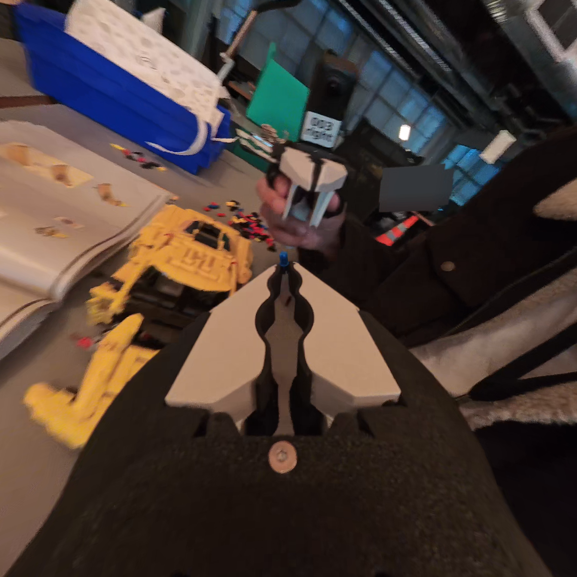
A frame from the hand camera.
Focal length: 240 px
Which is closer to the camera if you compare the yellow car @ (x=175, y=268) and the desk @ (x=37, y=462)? the desk
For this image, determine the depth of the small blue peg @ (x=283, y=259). 0.139m
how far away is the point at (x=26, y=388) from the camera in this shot 0.155m
